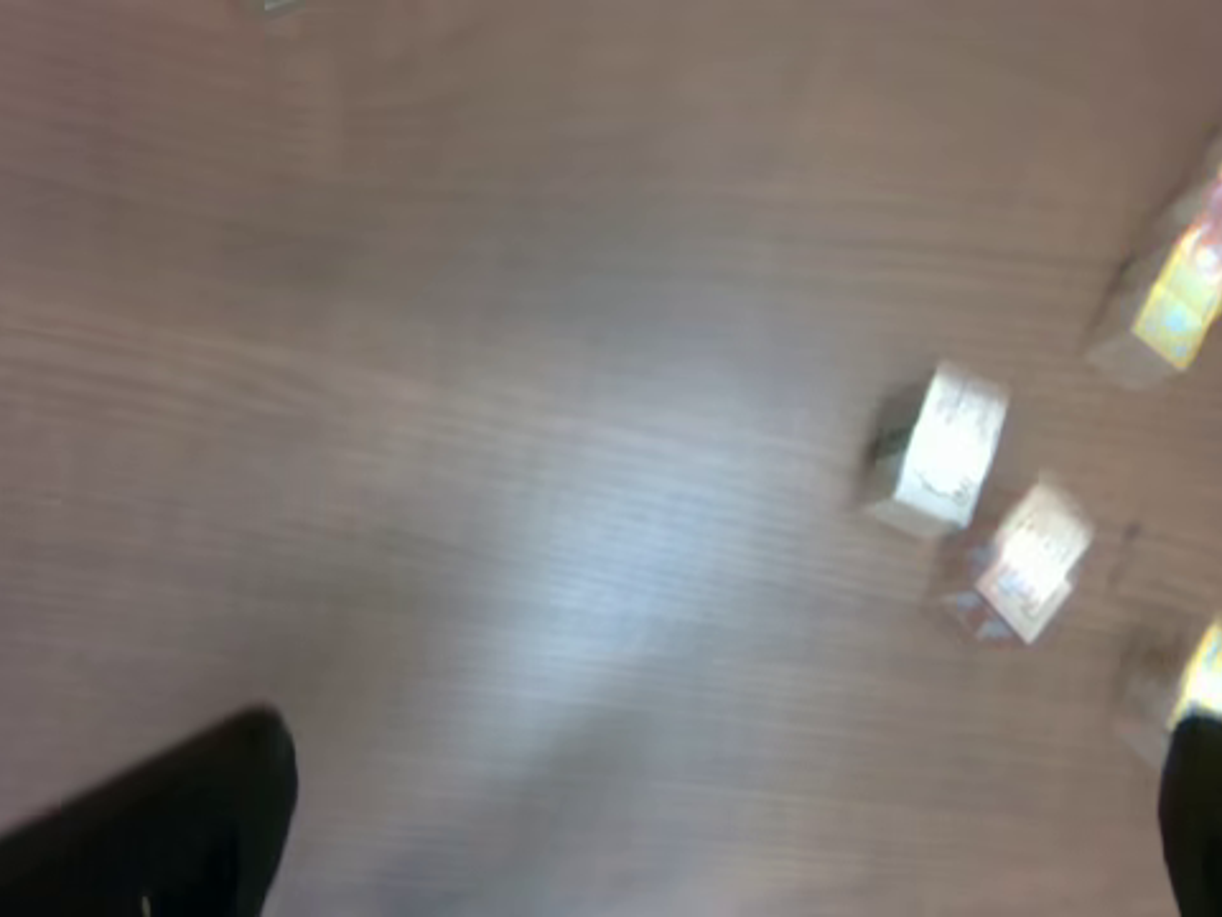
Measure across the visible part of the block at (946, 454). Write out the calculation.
Physical span: about 4.2 cm
Endpoints: (879, 430), (990, 470)
Apparent span = sqrt((990 - 879)^2 + (470 - 430)^2) = 118 px
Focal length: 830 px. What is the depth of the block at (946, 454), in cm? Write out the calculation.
Depth = focal length * physical span / apparent span = 830 * 4.2 / 118 = 29.5 cm
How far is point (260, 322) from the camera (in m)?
0.265
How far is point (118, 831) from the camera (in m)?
0.067
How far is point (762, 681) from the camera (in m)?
0.287
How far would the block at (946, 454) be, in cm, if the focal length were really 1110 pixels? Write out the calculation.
Depth = focal length * physical span / apparent span = 1110 * 4.2 / 118 = 39.5 cm
